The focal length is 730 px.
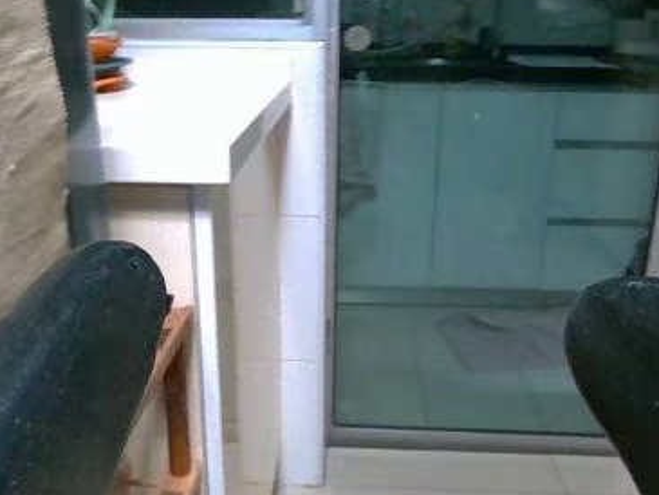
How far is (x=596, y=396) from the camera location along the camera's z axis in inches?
3.83

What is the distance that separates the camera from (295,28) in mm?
1012

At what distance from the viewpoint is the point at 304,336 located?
1.10 metres

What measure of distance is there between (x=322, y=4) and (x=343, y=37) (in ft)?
0.29

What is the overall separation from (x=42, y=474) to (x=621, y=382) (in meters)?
0.07

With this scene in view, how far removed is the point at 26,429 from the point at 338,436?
4.126 feet

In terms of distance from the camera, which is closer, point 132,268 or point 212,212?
point 132,268

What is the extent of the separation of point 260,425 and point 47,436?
927 mm

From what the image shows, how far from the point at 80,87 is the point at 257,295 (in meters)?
0.48

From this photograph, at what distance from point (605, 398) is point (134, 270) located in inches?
2.52

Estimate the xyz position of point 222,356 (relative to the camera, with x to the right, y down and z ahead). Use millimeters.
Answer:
(-106, 107, 722)

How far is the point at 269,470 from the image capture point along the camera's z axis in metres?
1.04

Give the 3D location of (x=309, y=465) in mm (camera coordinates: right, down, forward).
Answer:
(-32, 342, 1159)

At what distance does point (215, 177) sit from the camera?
2.051 feet

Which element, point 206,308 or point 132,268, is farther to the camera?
point 206,308

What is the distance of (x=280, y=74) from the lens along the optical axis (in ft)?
3.32

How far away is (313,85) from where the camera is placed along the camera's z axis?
102.3 cm

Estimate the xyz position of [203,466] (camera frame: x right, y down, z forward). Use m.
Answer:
(-0.127, 0.219, 0.733)

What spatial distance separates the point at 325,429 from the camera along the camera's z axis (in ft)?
3.83

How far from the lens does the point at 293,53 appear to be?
1011 millimetres
